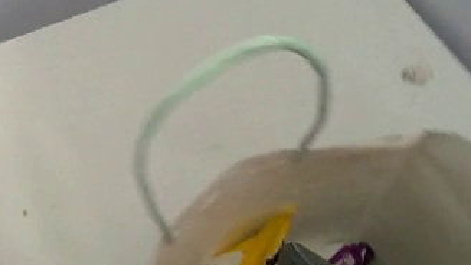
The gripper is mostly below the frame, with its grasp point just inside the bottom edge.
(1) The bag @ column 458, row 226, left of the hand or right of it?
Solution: right
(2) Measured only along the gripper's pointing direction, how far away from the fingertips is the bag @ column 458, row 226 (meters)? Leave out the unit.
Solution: 0.089
